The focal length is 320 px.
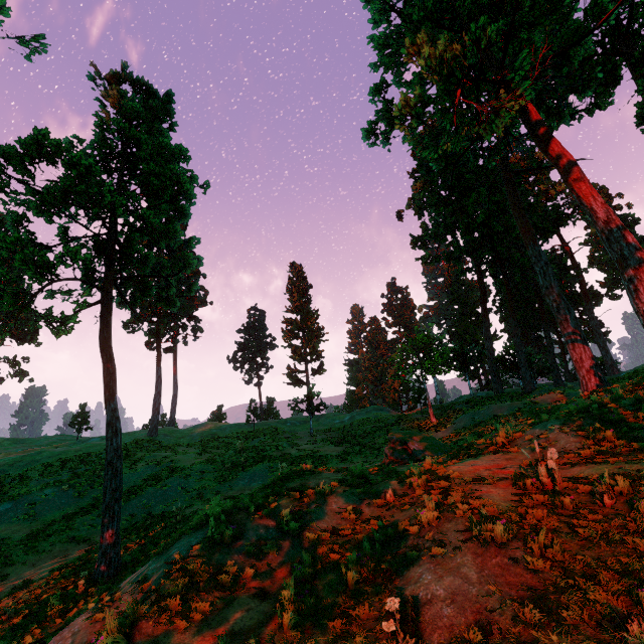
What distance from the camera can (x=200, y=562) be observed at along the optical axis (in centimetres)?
669

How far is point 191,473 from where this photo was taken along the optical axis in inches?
840

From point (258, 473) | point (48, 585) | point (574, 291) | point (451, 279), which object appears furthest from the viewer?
point (451, 279)

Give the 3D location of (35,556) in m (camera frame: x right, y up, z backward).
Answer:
(-13.13, -10.78, -14.77)

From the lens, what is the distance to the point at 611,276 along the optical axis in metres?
46.1

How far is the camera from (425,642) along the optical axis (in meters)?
4.07

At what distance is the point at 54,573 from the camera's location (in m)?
12.3

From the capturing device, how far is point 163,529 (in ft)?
48.1

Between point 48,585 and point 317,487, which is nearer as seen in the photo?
point 317,487

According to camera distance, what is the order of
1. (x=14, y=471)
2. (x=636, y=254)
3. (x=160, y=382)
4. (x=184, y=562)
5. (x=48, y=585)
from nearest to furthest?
(x=184, y=562)
(x=636, y=254)
(x=48, y=585)
(x=14, y=471)
(x=160, y=382)

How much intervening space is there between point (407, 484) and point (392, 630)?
4790mm

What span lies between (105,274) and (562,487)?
669 inches

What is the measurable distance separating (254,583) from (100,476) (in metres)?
23.0

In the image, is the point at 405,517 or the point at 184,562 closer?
the point at 184,562

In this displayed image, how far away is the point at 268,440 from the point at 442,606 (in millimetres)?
27068

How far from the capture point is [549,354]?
35906 mm

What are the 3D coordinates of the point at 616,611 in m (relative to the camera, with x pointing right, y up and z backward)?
(3.17, -3.12, -3.47)

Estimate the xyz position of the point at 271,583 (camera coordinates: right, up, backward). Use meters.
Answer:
(-0.99, -5.10, -6.29)

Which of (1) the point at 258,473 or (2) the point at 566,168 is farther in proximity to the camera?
(1) the point at 258,473

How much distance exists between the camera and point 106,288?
1371 centimetres

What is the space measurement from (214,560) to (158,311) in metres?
36.6

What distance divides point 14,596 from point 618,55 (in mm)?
37429

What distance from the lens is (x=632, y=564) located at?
4.13 metres
